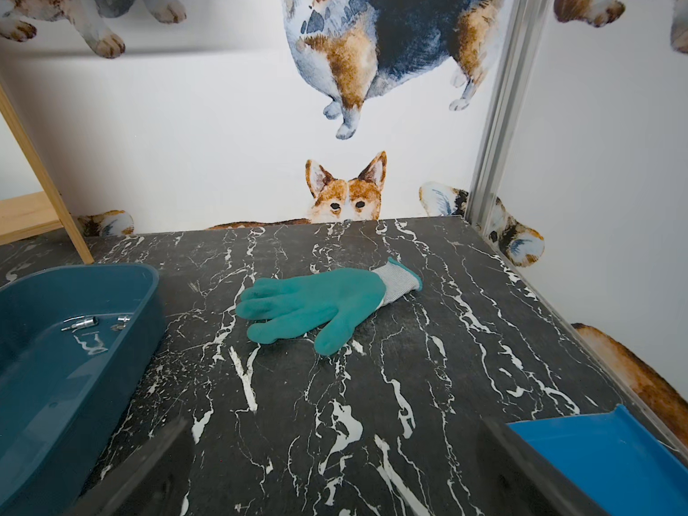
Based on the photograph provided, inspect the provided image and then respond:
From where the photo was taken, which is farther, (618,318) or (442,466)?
(618,318)

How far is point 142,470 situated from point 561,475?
3.74 inches

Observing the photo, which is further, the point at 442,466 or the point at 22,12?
the point at 22,12

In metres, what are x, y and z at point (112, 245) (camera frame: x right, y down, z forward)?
(-0.394, -0.020, 0.498)

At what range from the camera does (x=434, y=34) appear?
0.46 meters

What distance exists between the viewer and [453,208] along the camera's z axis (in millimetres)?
604

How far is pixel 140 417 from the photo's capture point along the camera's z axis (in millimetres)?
260

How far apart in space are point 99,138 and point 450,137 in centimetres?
58.9

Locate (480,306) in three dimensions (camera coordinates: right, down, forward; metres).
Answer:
(0.167, 0.056, 0.373)

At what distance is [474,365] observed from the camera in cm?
30.6

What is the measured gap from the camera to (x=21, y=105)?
44.5 centimetres

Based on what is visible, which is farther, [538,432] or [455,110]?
[455,110]

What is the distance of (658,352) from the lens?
302mm

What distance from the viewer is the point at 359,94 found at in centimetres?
49.0

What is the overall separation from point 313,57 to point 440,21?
194 mm

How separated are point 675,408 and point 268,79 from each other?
23.93 inches

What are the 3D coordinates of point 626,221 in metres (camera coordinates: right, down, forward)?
(0.299, -0.036, 0.327)

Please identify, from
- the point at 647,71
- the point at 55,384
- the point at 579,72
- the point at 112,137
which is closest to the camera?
the point at 55,384

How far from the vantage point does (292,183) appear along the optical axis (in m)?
0.55

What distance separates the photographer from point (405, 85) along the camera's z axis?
490 mm

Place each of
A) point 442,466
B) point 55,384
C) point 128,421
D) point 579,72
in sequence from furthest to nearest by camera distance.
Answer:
point 579,72
point 55,384
point 128,421
point 442,466

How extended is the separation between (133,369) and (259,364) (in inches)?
4.39

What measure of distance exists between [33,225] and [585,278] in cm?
73.1
